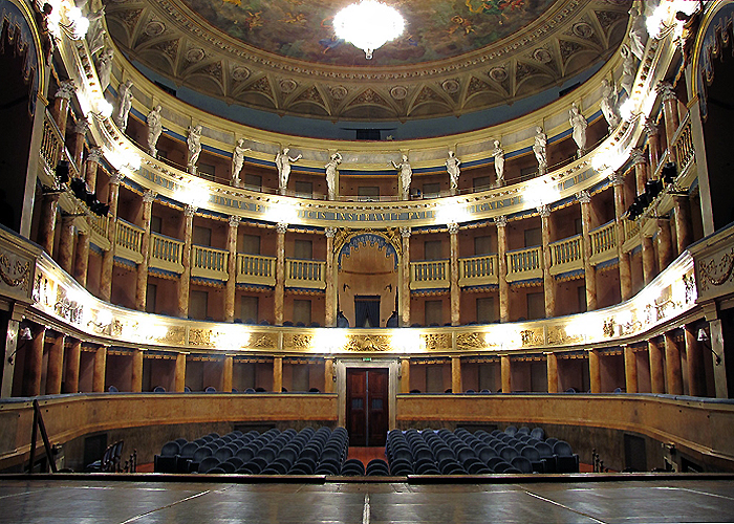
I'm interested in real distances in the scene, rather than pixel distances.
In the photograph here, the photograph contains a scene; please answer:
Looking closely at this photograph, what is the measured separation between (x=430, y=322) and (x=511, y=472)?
20.5m

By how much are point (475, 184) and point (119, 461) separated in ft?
67.9

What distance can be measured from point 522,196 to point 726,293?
16.1m

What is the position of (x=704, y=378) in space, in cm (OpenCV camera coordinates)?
(755, 262, 1332)

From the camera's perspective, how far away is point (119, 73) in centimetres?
2223

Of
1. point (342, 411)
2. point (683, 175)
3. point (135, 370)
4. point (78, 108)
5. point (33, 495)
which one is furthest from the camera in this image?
point (342, 411)

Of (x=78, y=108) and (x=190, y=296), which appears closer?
(x=78, y=108)

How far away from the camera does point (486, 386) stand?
91.1 ft

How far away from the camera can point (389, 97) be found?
3017 cm

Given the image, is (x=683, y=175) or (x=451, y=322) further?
(x=451, y=322)

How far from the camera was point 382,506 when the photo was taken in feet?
16.4

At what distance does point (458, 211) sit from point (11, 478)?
913 inches

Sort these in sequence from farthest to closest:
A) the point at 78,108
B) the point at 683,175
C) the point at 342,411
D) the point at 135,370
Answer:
the point at 342,411 → the point at 135,370 → the point at 78,108 → the point at 683,175

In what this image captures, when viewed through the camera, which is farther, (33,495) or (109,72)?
(109,72)

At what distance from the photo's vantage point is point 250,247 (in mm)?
29109

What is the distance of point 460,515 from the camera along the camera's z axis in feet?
14.8

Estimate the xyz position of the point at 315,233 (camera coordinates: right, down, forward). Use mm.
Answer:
(-2542, -1412, 29109)

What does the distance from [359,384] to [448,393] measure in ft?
13.9

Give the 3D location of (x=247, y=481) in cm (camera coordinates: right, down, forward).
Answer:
(-135, 249, 674)

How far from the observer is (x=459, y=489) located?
600 centimetres

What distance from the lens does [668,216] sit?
1670 centimetres

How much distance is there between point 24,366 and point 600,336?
18.4 metres

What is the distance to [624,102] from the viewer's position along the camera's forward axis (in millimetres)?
20547
